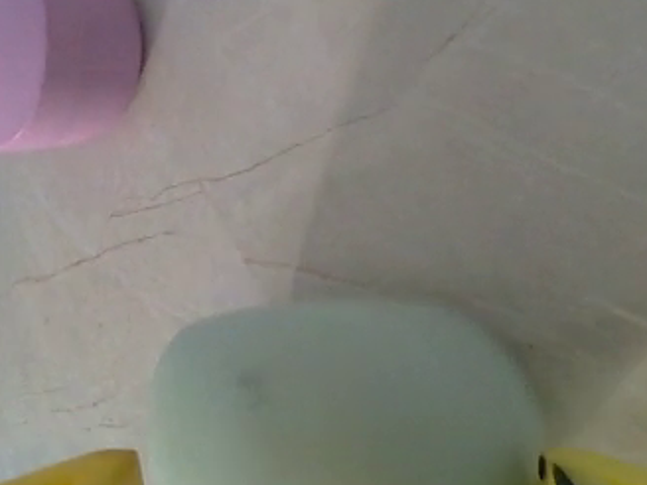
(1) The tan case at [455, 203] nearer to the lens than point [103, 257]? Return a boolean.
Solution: I don't see a tan case.
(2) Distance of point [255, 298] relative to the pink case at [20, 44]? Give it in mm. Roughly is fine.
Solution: ~60 millimeters.
